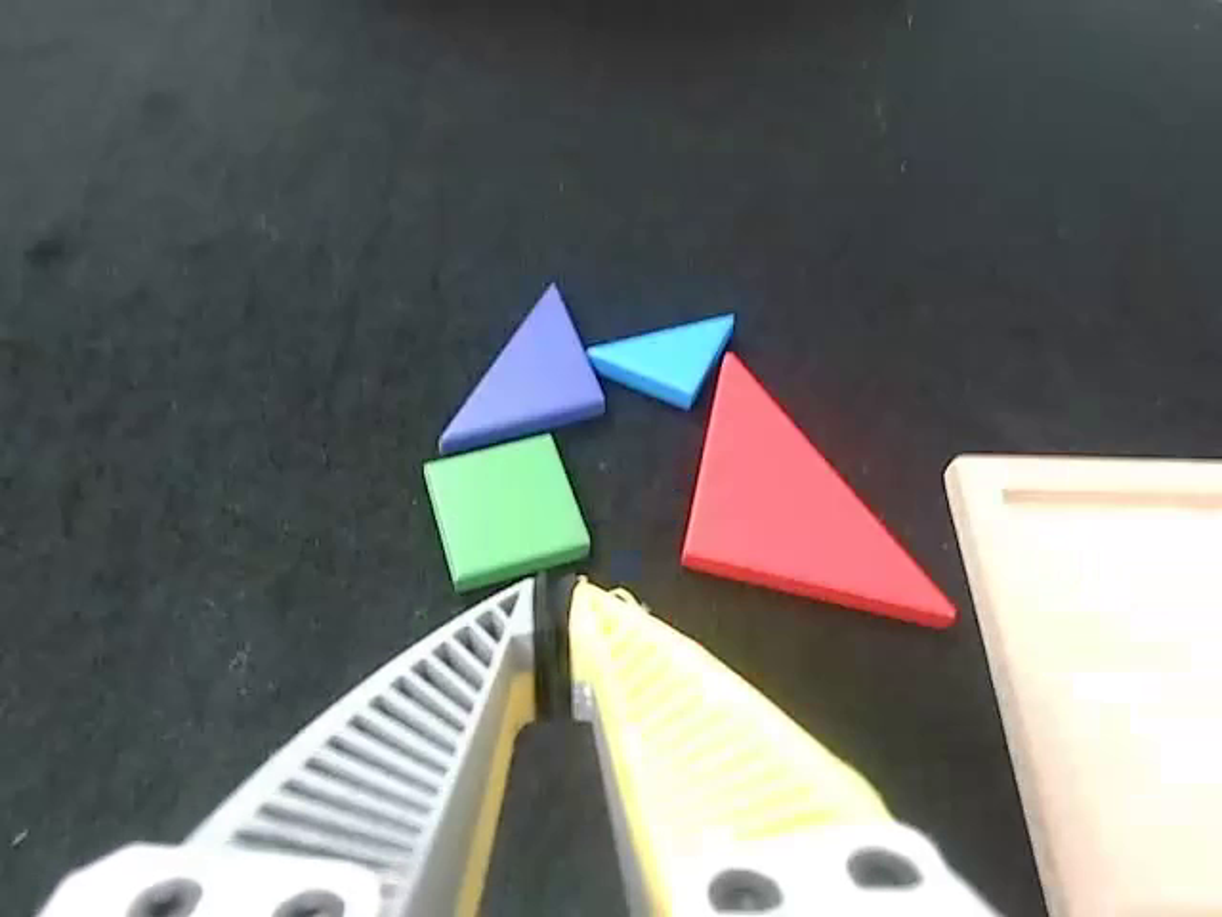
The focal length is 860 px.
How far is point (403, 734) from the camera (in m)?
0.09
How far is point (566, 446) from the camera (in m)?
0.26
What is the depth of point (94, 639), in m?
0.23
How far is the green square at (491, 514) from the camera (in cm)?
23.5
